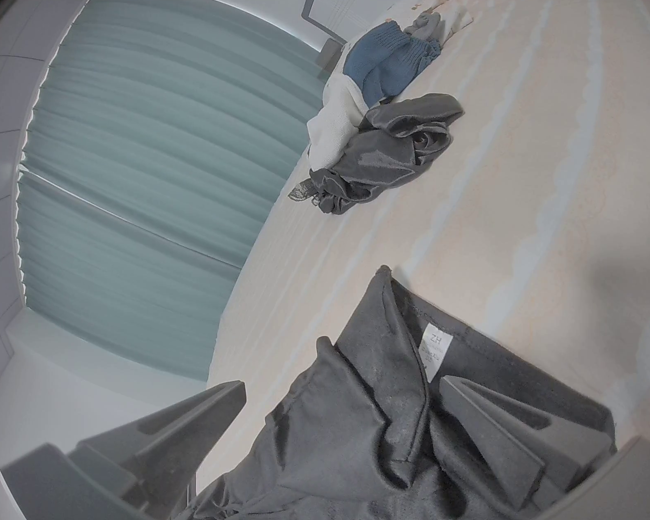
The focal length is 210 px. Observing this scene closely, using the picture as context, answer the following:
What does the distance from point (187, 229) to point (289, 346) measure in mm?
1567

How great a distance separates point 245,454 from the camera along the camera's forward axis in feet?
0.89

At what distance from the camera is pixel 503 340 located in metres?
0.08

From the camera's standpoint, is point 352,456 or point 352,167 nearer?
point 352,456

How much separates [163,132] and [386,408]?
1.81m

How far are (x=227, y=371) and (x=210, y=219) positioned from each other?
3.967 feet

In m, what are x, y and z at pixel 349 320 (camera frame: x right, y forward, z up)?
(0.021, 0.176, -0.052)

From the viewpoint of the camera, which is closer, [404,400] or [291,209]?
[404,400]

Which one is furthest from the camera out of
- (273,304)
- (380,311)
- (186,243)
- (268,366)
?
(186,243)

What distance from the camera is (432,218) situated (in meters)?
0.16

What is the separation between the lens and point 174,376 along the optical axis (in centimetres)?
193.3

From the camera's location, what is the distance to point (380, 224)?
0.719 feet

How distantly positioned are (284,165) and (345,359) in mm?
1532

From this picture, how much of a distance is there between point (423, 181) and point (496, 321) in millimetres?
144

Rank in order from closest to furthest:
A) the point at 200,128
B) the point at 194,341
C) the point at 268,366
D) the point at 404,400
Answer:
the point at 404,400, the point at 268,366, the point at 200,128, the point at 194,341

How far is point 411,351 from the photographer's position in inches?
4.42

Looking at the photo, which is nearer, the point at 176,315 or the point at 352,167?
the point at 352,167

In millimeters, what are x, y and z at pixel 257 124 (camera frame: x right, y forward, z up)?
(-468, 1300, 925)

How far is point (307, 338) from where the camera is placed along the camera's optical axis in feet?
0.83

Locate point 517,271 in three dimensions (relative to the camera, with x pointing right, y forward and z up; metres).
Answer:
(0.103, 0.088, -0.004)

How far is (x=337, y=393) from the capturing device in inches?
5.85

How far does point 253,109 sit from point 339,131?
1368mm

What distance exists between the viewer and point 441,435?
0.07 meters
